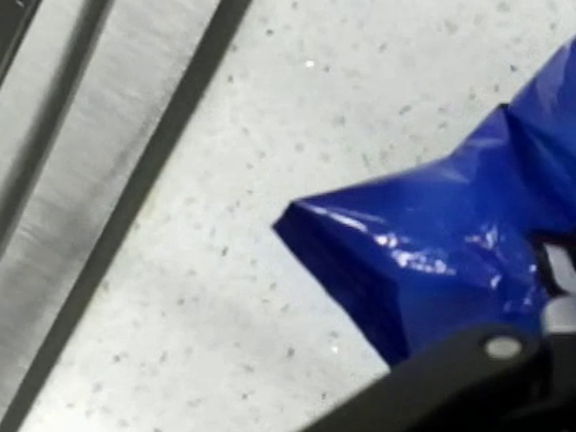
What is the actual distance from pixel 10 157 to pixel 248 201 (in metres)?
0.070

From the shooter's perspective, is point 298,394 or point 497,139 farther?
point 298,394

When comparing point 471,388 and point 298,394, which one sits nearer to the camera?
point 471,388

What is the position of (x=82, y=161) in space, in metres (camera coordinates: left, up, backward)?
(0.055, 0.016, -0.289)

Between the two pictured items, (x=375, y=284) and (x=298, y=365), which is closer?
(x=375, y=284)

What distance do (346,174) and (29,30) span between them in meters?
0.095

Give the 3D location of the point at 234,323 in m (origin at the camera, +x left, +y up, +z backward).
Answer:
(0.015, -0.031, -0.300)

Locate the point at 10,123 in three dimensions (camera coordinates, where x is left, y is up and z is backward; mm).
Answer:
(76, 26, -296)

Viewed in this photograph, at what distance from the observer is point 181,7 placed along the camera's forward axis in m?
0.262

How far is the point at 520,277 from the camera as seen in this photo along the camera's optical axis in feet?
0.502

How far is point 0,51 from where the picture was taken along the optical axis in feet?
1.425

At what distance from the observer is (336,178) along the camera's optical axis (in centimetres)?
27.3

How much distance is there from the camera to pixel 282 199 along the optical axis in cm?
28.0

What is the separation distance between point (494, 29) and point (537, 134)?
0.300 ft

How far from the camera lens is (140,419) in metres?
0.323

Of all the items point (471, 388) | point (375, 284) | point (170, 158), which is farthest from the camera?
point (170, 158)

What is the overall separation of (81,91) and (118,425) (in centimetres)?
10.9

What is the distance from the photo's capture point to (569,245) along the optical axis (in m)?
0.149

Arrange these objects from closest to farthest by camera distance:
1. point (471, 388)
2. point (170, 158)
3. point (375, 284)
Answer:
1. point (471, 388)
2. point (375, 284)
3. point (170, 158)

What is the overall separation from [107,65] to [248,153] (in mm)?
44

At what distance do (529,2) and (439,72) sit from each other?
0.030m

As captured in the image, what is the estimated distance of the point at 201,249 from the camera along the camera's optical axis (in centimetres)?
29.4

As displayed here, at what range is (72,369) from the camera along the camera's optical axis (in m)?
0.322
